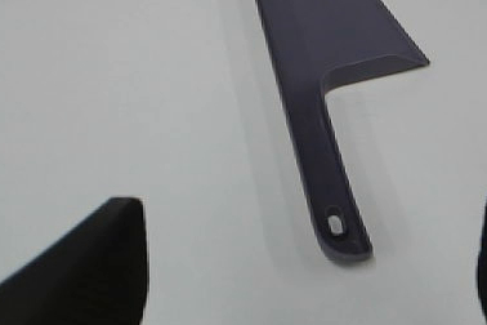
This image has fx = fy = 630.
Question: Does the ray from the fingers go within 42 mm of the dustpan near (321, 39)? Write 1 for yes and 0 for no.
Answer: 0

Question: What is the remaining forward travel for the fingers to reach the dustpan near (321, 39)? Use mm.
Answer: 382 mm.

